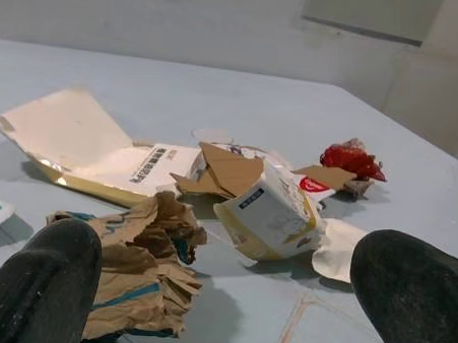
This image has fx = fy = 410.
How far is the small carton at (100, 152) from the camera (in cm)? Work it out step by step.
Physical size ~ 14.2 cm
Endpoints: (15, 108), (175, 191)
Size in the image = sqrt((175 - 15)**2 + (191 - 108)**2) = 180 px
Distance = focal length * physical size / size in the image = 410 * 14.2 / 180 = 32.3 cm
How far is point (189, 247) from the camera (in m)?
0.210
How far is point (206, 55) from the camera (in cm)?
85.6
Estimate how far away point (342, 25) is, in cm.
85.1
